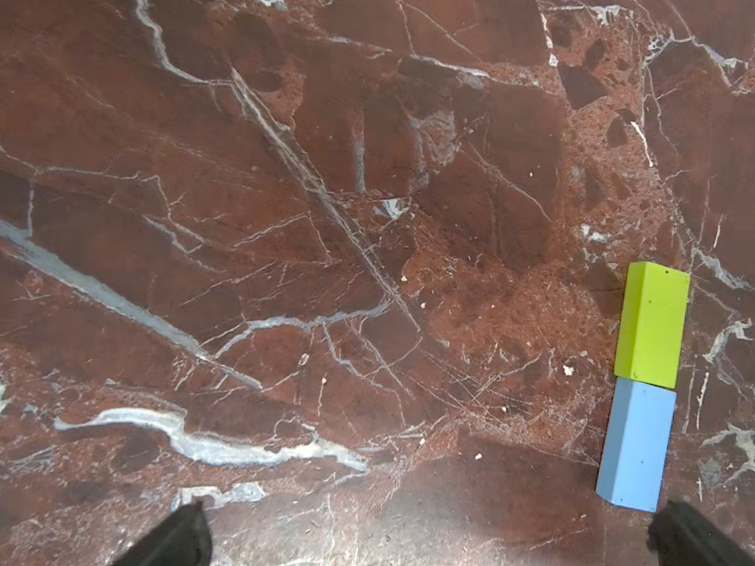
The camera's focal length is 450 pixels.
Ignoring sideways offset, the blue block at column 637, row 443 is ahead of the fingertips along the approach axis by 10.9 centimetres.
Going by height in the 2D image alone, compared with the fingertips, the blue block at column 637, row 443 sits higher.
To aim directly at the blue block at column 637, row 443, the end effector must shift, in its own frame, down.
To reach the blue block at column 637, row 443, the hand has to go right.
